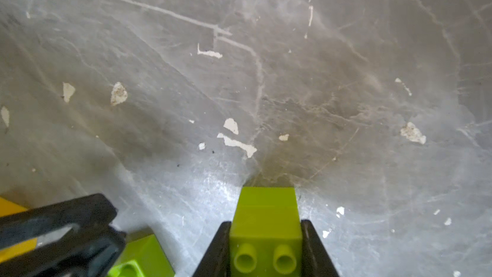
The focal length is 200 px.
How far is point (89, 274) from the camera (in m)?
0.078
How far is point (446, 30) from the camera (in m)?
0.089
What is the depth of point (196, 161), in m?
0.102
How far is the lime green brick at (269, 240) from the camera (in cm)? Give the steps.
Real size ≈ 2.7 cm
Edge pixels: (229, 240), (301, 240)
Size in pixels = 301 − 229 = 72 px
Depth = focal length × real size / size in pixels = 200 × 2.7 / 72 = 7.5 cm
